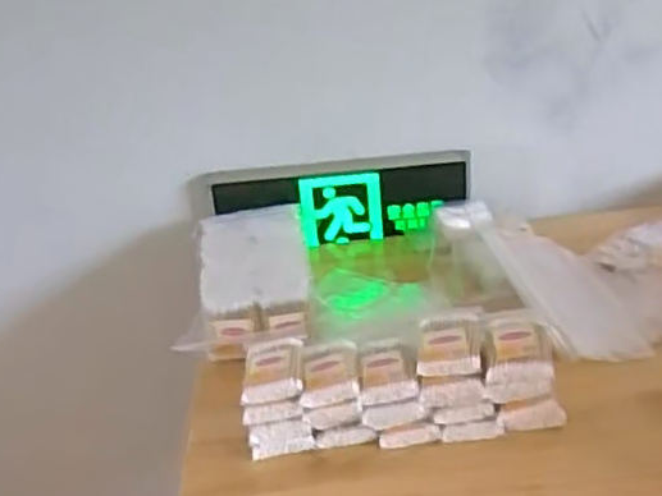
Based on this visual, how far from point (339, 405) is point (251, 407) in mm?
84

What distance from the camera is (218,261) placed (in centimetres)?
96.3

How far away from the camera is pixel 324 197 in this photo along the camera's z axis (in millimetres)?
1087

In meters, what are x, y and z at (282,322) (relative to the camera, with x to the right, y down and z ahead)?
(-0.052, 0.081, 0.908)

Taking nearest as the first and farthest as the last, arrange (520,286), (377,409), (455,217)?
1. (377,409)
2. (520,286)
3. (455,217)

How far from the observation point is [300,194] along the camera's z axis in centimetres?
107.3

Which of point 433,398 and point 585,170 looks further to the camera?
point 585,170

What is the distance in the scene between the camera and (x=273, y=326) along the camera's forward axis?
2.971 ft

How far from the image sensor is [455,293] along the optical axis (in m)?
0.928

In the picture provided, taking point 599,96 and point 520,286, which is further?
point 599,96

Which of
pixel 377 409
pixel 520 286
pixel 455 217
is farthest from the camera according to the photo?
pixel 455 217

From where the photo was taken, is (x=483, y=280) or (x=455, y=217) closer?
(x=483, y=280)

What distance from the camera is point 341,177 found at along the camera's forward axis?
3.557 feet

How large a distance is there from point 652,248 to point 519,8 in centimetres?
33.9

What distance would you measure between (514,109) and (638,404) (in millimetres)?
444

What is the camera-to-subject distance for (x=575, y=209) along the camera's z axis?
3.639 feet

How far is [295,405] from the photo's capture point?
776mm

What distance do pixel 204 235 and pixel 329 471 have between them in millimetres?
365

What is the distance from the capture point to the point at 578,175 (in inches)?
43.26

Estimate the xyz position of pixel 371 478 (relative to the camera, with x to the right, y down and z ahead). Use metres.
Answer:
(0.036, 0.205, 0.746)

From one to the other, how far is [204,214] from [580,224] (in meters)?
0.494

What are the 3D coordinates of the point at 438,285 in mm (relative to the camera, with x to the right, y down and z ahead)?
(122, 43, 951)

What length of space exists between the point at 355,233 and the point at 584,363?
14.88 inches
